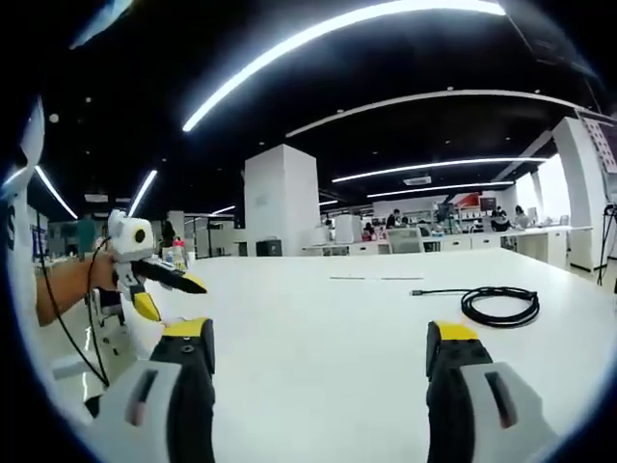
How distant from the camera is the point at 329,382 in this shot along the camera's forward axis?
6.09 inches

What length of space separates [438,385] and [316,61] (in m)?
2.525

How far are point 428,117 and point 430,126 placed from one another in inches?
12.68

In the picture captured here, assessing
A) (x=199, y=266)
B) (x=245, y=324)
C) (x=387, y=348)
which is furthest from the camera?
(x=199, y=266)

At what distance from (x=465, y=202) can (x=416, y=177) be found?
5.711 feet

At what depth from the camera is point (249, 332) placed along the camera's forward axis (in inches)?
10.69

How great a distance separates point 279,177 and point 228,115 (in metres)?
1.403

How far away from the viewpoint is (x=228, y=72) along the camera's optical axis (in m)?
1.548

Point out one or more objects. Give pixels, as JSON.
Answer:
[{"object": "coiled type-c cable", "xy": [498, 307]}]

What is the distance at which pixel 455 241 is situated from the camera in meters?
2.011

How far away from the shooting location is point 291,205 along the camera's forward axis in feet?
11.184

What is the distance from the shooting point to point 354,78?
191.7 centimetres

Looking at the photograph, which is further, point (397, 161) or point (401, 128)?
point (397, 161)

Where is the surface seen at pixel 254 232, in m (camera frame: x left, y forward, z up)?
(1.217, 3.676, 0.058)

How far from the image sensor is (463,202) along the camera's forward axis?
4.743m

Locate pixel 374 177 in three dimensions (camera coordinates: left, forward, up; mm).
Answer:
(-1395, 4875, 1491)

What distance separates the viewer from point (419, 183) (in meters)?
4.793

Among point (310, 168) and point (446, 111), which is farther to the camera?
point (310, 168)
